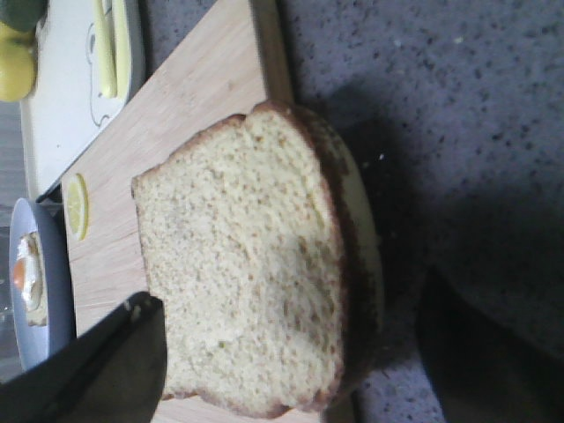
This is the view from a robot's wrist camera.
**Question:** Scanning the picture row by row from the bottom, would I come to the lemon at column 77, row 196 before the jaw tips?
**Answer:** no

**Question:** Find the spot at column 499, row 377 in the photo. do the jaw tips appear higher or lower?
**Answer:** higher

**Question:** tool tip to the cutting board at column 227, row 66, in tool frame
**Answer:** left by 27 millimeters, up by 59 millimeters, forward by 109 millimeters

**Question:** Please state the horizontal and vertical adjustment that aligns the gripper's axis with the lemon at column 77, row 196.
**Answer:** left by 179 millimeters, down by 57 millimeters

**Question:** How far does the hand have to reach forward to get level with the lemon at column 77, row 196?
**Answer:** 254 millimeters

